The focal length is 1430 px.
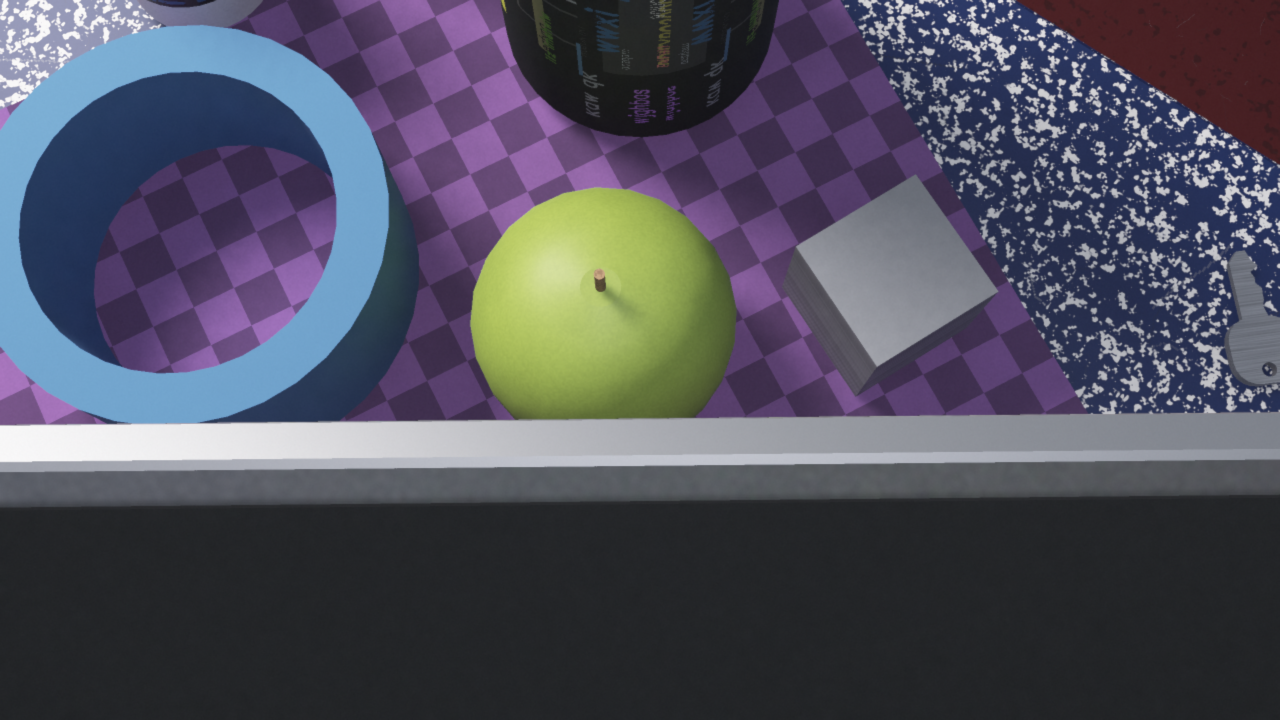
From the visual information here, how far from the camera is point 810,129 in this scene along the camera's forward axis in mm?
397

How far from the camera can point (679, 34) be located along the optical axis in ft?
1.09

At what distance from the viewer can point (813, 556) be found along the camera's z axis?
204 millimetres

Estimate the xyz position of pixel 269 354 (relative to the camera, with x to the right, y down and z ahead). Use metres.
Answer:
(-0.087, -0.001, 0.333)

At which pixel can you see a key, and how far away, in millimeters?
(1251, 328), 383 millimeters

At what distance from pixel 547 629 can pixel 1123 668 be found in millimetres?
93

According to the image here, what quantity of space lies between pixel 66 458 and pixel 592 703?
0.09 meters

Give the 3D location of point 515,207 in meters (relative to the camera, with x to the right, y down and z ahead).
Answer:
(-0.034, -0.042, 0.392)

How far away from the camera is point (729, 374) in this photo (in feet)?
1.25

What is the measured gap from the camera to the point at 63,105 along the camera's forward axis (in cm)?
34.8

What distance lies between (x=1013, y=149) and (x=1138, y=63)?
814 millimetres

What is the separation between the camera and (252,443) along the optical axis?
0.19m

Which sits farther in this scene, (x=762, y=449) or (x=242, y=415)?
(x=242, y=415)

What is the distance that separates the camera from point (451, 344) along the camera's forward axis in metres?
0.38

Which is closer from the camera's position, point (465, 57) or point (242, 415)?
point (242, 415)

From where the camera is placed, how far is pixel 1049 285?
38.9 cm

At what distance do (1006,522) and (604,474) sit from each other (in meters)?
0.06

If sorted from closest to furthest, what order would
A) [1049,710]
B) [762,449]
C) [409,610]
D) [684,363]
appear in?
[762,449], [409,610], [1049,710], [684,363]
